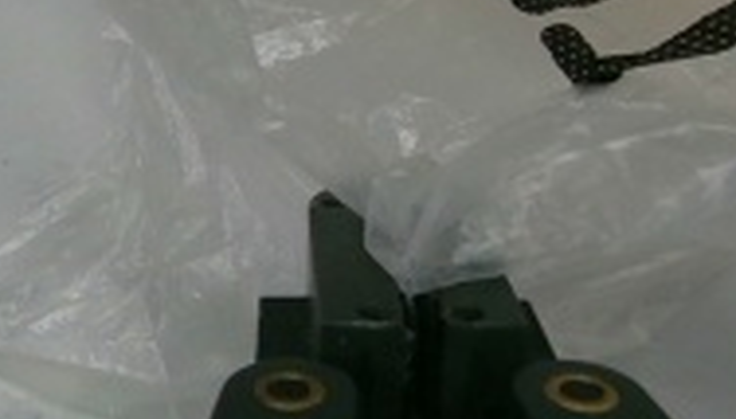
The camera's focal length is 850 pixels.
[request] Is the camera closer to pixel (546, 139) than to pixel (538, 389)? (Y/N)
[reply] N
[request] Is the camera closer to pixel (213, 95) than to pixel (5, 342)? (Y/N)
[reply] N
[request] Is the camera closer to pixel (530, 342) than to pixel (593, 111)? (Y/N)
[reply] Y
[request] How far is pixel (52, 342) from where the picture was taken in centimetres?
[reply] 9.7 centimeters
